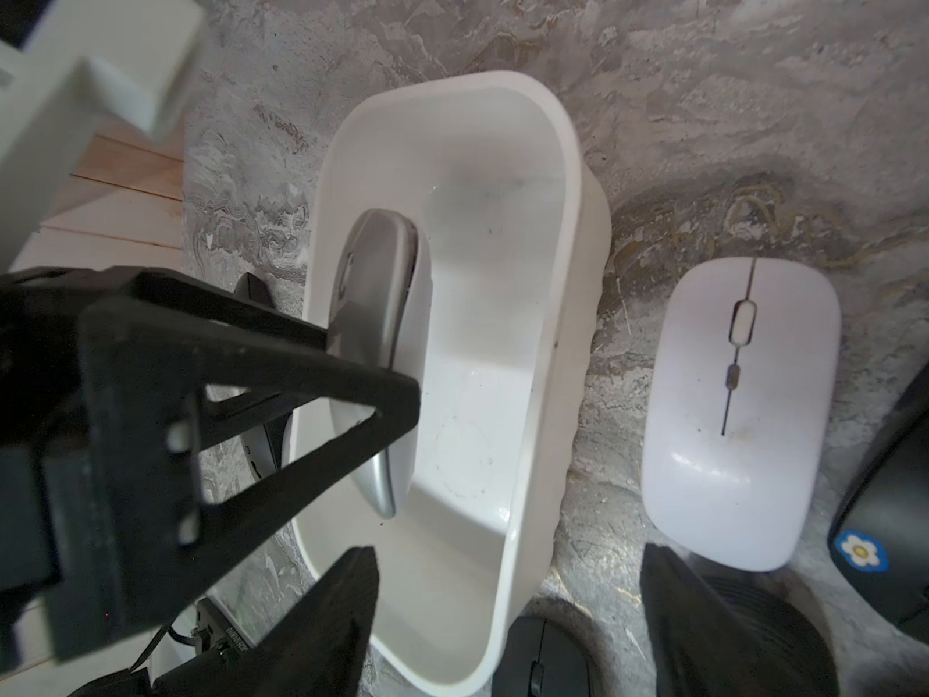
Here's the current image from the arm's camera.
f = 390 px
Operator: If a loop walks image rows from top to bottom, which of the white mouse @ (x=739, y=411) or the flower sticker @ (x=862, y=552) does it hit last?
Robot: the flower sticker
Operator: If the photo is rotated 90 degrees clockwise, which ends up farther left: the white mouse @ (x=739, y=411) or the flower sticker @ (x=862, y=552)?
Robot: the flower sticker
